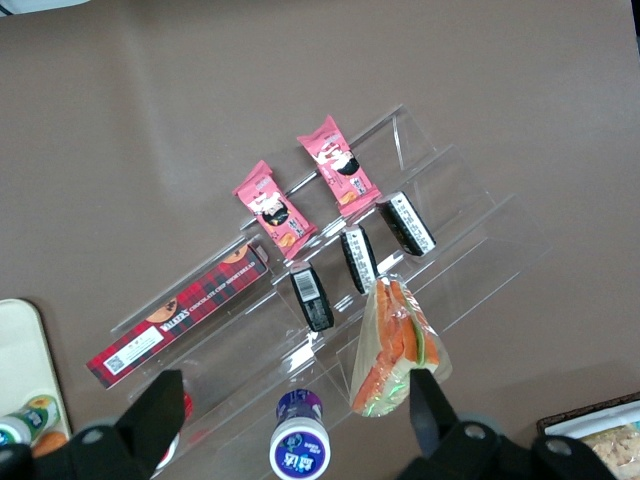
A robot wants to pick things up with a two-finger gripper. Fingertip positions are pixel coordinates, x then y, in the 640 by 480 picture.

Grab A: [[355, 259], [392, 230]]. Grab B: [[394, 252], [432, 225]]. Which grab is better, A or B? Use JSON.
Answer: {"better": "B", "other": "finger_hits_object"}

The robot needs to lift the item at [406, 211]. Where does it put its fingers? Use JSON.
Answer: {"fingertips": [[386, 236], [421, 213]]}

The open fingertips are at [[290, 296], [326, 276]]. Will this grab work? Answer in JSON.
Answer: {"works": true}

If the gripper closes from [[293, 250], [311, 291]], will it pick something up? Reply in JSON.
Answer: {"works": false, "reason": "finger_hits_object"}

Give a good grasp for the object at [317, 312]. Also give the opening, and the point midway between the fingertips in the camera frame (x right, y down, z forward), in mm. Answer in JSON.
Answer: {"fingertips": [[299, 326], [324, 261]], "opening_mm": 82, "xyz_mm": [-15, 63, 454]}

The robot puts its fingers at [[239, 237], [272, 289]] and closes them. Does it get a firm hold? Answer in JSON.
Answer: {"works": false, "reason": "off_balance"}

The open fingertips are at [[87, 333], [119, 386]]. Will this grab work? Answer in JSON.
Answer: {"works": false, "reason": "off_balance"}

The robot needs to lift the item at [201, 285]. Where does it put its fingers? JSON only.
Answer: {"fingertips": [[168, 290], [200, 330]]}

